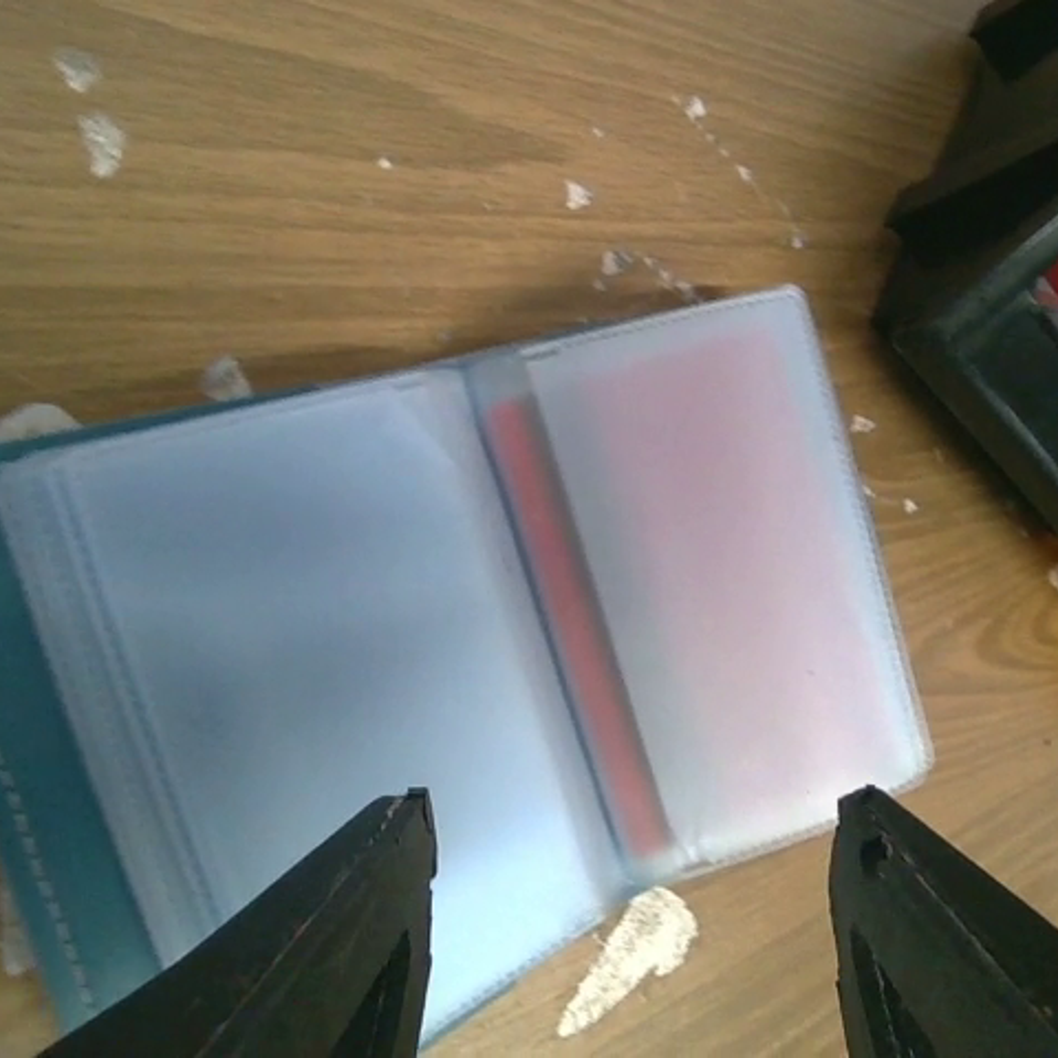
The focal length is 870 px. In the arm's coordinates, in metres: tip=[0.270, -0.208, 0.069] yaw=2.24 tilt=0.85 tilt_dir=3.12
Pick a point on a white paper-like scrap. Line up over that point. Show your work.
White paper-like scrap: pixel (651, 942)
Where the gripper would land: (453, 805)
Error right in the picture ~ 0.049 m
Error up in the picture ~ -0.031 m
Picture right, in the arm's axes = (cos(yaw), sin(yaw)) = (cos(2.24), sin(2.24)) = (-0.620, 0.784)
Picture up, in the arm's axes = (-sin(yaw), cos(yaw)) = (-0.784, -0.620)
Move = error right * picture right + error up * picture up = 0.049 * (-0.620, 0.784) + (-0.031) * (-0.784, -0.620) = (-0.006, 0.058) m
Goal = tip + move = (0.270, -0.208) + (-0.006, 0.058) = (0.264, -0.150) m
Distance to move = sqrt((-0.006)**2 + 0.058**2) = 0.058 m
Lined up before moving (within 0.02 m)? 0.058 >= 0.02, so no
